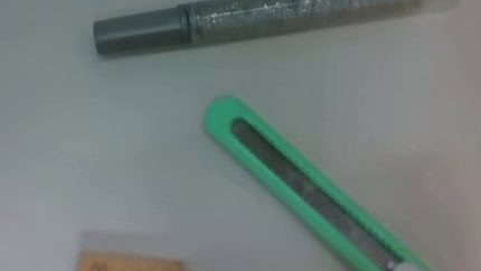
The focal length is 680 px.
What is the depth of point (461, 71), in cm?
23.8
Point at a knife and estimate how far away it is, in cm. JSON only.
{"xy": [324, 206], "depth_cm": 21.1}
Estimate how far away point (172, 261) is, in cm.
20.4
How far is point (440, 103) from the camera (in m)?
0.233
